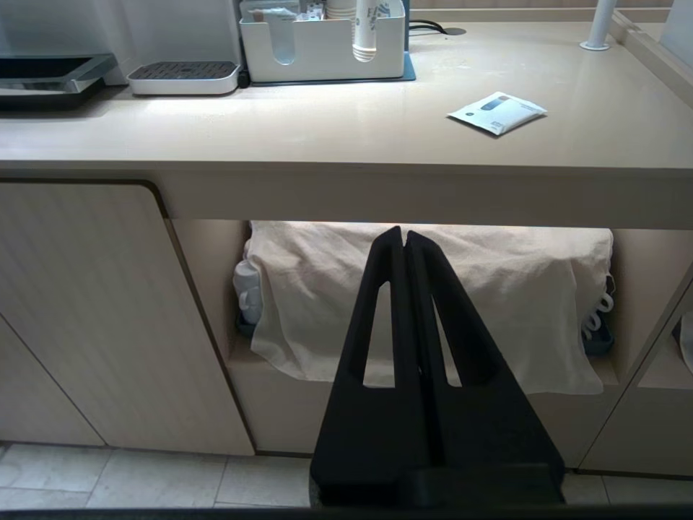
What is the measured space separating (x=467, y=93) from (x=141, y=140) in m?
0.523

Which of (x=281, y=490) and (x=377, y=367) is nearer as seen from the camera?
(x=377, y=367)

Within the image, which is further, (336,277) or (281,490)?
(281,490)

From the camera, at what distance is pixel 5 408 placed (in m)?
1.197

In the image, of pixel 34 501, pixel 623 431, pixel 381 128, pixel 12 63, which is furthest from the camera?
pixel 34 501

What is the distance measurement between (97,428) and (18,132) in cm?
79.2

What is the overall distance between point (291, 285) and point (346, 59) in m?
0.437

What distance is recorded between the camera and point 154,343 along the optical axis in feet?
3.054

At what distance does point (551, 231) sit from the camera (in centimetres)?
91.1

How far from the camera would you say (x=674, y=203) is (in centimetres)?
61.1

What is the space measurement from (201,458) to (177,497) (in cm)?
10.9

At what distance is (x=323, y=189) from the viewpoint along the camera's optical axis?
657 millimetres

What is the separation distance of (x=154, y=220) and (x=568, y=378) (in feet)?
2.652

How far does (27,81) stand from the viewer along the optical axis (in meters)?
0.759

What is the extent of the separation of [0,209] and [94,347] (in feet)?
1.125

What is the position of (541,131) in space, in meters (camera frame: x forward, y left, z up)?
(0.668, -0.283, 0.186)

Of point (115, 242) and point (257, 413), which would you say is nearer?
point (115, 242)

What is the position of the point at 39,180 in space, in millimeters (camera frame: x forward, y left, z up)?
(702, 451, 116)

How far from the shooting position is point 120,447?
1.270 m

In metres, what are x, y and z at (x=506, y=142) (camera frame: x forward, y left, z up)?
(0.647, -0.223, 0.164)

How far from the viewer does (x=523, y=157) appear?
24.19 inches

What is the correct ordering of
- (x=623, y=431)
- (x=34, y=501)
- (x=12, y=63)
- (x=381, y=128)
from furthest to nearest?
(x=34, y=501)
(x=623, y=431)
(x=12, y=63)
(x=381, y=128)

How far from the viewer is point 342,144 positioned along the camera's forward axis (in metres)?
0.662
